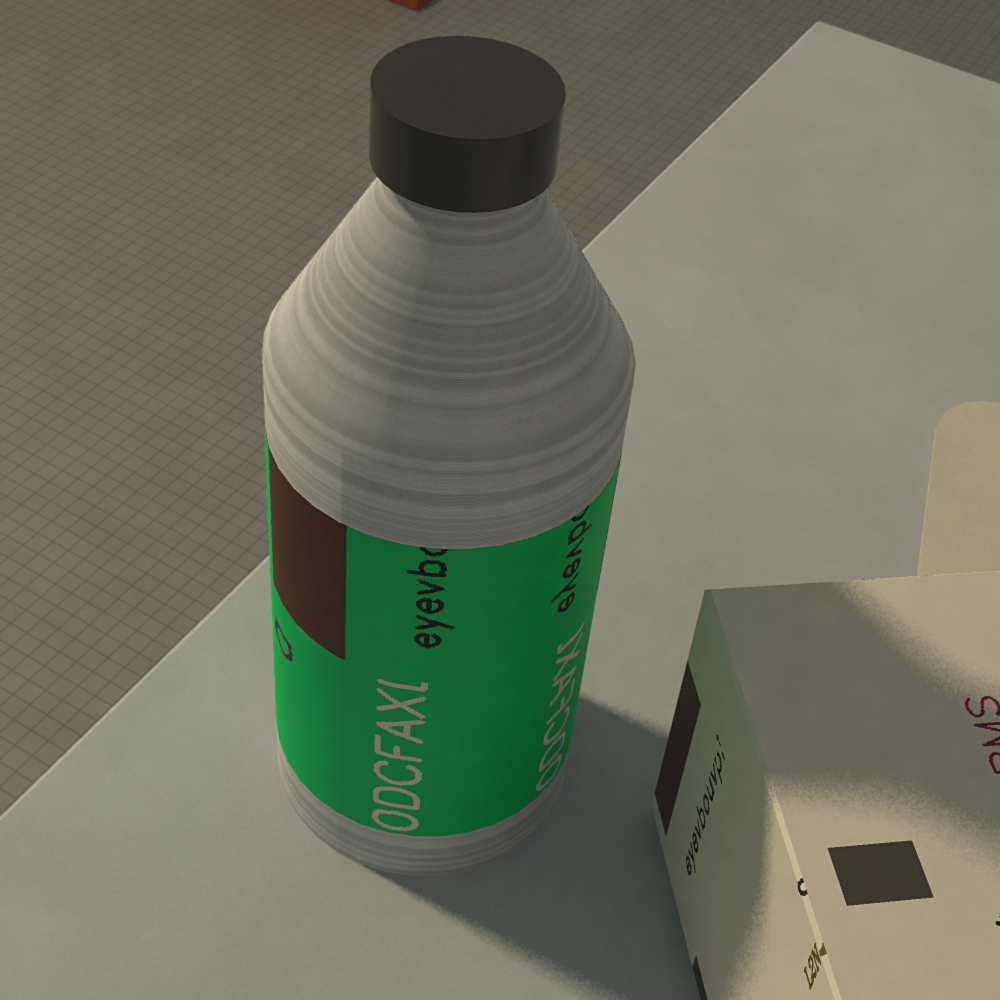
Q1. Range to the bottle at pixel (441, 473) (mm)?
A1. Approx. 259 millimetres.

Q2. What's the camera's distance to the point at (11, 847) (mm)?
A2. Approx. 341 millimetres.

Q3. Give the range difference of the point at (661, 66) relative to the point at (665, 922). Give it in mm.
A3. Approx. 1903 millimetres.

Q4. Give me the range from the camera to the point at (108, 395). Give it in mm.
A4. Approx. 1678 millimetres.

Q5. distance from camera to the point at (989, 231) (mm)?
A5. Approx. 532 millimetres.

Q6. Depth-wise, the point at (768, 694) or the point at (103, 817): which comes first?
A6. The point at (768, 694).

Q7. Kindly provide the distance between the point at (665, 922) and the bottle at pixel (441, 473). Give it in mm.
A7. Approx. 131 millimetres.

